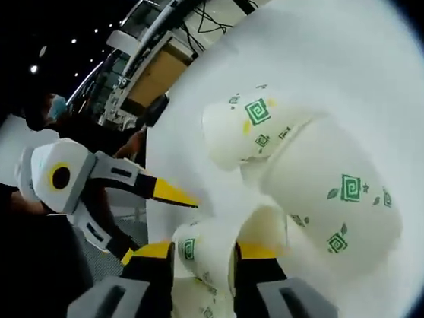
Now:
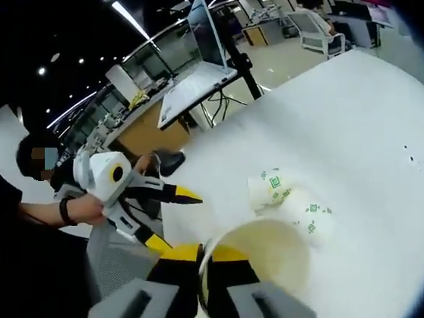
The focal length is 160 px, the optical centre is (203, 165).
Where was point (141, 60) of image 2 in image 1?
[141, 19]
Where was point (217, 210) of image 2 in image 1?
[193, 164]
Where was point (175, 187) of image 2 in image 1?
moved
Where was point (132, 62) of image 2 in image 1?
[131, 23]
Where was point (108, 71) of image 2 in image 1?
[108, 39]
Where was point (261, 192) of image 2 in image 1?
[228, 133]
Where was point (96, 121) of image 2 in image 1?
[110, 87]
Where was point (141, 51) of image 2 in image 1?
[137, 10]
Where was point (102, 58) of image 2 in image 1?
[96, 31]
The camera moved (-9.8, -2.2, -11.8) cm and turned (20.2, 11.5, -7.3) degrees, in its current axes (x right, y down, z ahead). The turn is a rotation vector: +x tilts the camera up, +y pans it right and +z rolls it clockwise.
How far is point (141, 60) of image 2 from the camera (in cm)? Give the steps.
Match in image 1: (141, 19)
Lens distortion: too large to triangulate
Depth ≈ 440.3 cm
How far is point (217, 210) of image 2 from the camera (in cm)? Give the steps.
Match in image 1: (193, 164)
Lens distortion: small
With the camera's turn undone = (193, 164) rotated by (-20.2, -11.5, 7.3) degrees = (154, 220)
Parallax in x = 154 - 217 = -63 px
Pixels from centre = 154 - 203 = -49 px
Depth = (focal length × move right - pixels from centre × move ahead) / parallax = (160 × (-9.8) - (-49) × (-11.8)) / (-63) = (-1568 - 578.2) / (-63) = -2146.2 / (-63) = 34.1 cm
